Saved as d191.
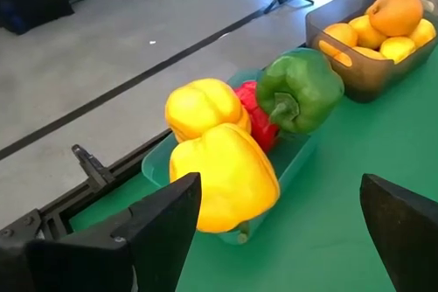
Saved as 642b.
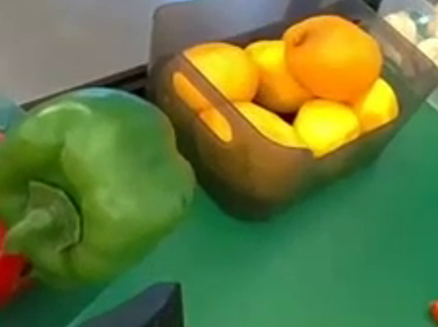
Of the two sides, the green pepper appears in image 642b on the left.
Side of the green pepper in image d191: right.
